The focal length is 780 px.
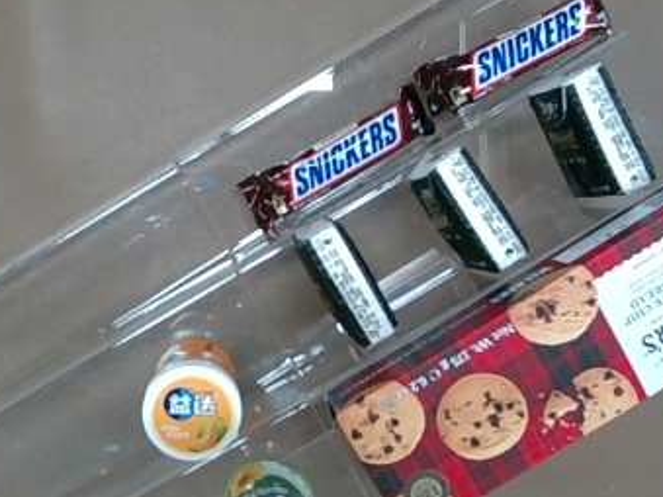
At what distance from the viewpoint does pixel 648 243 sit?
0.419 meters

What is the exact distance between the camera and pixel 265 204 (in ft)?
1.504

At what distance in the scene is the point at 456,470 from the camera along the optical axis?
0.423 meters

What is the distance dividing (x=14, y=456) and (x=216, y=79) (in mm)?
316

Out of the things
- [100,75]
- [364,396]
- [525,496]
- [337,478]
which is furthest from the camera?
[525,496]

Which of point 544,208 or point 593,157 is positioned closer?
point 593,157

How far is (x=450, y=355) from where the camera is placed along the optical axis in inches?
16.39

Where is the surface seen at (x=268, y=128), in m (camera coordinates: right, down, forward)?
(-0.045, -0.087, 0.563)

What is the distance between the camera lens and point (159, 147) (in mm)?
555

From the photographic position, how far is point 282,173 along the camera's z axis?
454 millimetres

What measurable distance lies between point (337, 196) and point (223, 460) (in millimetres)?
204

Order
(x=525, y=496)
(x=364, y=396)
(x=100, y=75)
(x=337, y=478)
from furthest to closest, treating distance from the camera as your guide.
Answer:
(x=525, y=496)
(x=100, y=75)
(x=337, y=478)
(x=364, y=396)

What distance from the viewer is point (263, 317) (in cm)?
57.4

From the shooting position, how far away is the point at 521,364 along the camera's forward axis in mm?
415

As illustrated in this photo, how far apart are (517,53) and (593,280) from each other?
0.453 feet

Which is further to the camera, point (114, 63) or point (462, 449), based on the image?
point (114, 63)

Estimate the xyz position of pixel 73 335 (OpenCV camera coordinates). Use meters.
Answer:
(-0.191, 0.064, 0.555)

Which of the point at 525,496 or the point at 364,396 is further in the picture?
the point at 525,496

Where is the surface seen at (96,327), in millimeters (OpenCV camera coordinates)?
(-173, 58, 557)

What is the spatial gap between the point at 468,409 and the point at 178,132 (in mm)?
285

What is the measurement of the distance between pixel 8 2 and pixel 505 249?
37.8cm

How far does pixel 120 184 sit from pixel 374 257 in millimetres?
195

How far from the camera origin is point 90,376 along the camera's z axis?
0.553m
